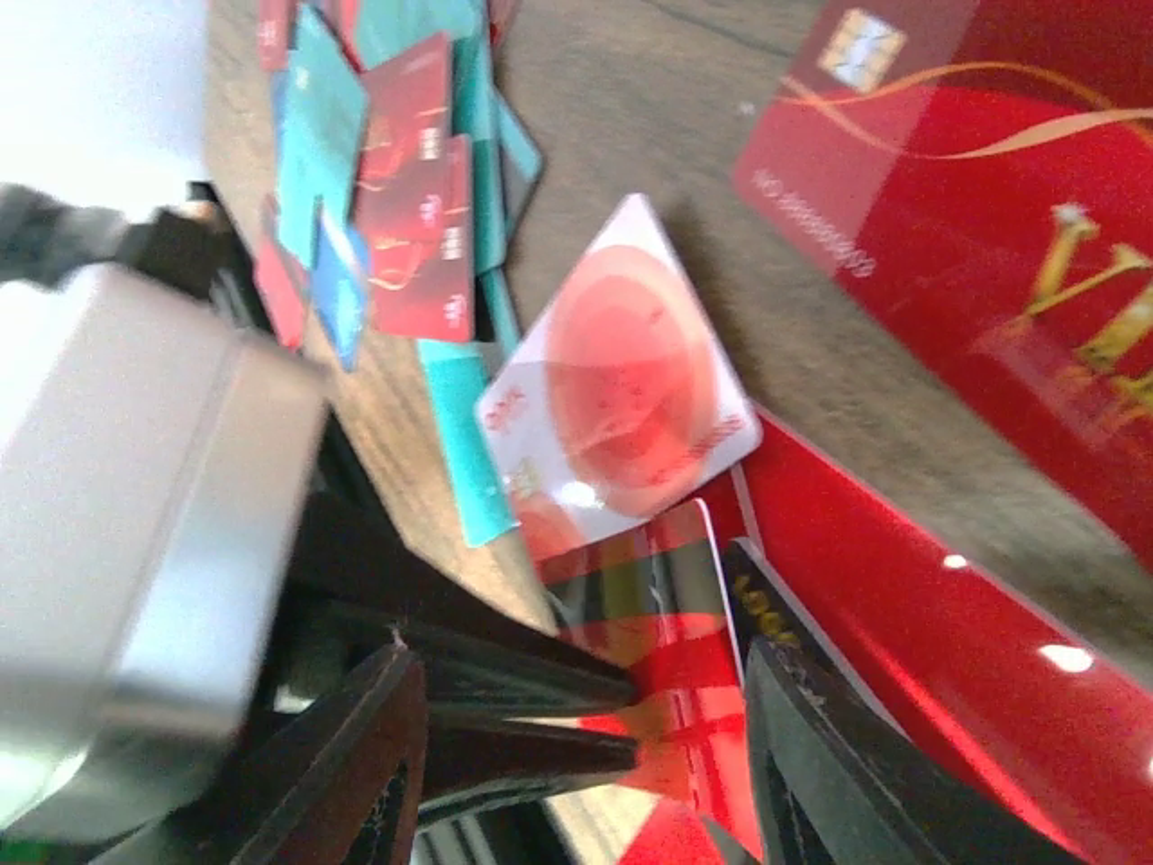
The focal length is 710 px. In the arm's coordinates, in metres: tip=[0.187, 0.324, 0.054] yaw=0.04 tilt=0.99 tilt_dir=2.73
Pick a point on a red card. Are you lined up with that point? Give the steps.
Red card: at (950, 152)
Going straight down, the gripper lands at: (766, 631)
Error right in the image ~ 0.027 m
Error up in the image ~ 0.071 m
Image right, in the arm's axes = (cos(yaw), sin(yaw)) = (cos(0.04), sin(0.04)) = (0.999, 0.040)
Image up, in the arm's axes = (-sin(yaw), cos(yaw)) = (-0.040, 0.999)
Move = error right * image right + error up * image up = 0.027 * (0.999, 0.040) + 0.071 * (-0.040, 0.999) = (0.024, 0.072) m
New position = tip + move = (0.187, 0.324) + (0.024, 0.072) = (0.211, 0.396) m
Length of the move = sqrt(0.024**2 + 0.072**2) = 0.076 m
Lined up (within 0.02 m)? 0.076 >= 0.02, so no
